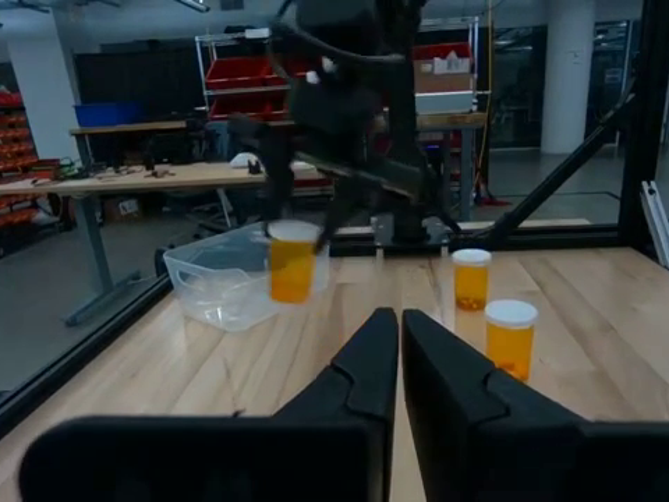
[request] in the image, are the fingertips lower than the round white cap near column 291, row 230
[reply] Yes.
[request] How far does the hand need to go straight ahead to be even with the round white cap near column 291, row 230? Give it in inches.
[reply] Approx. 11.7 in.
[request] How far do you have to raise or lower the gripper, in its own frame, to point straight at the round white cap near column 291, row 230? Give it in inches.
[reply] Move 2.5 in down.
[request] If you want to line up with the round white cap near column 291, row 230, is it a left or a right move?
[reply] Pretty sure it's left.
